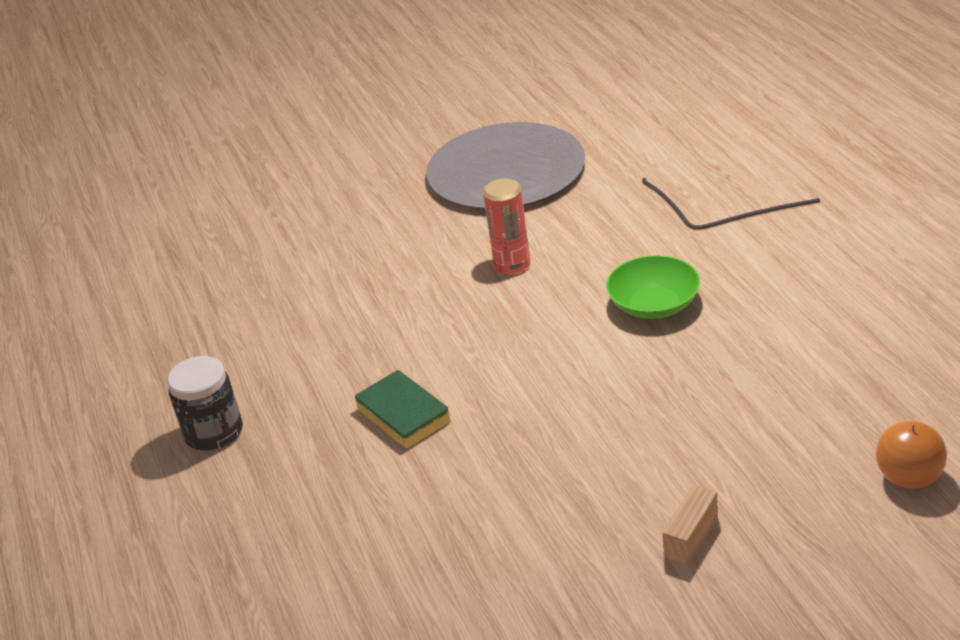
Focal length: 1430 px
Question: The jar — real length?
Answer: 12 cm.

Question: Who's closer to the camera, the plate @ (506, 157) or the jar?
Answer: The jar.

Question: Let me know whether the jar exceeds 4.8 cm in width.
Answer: Yes.

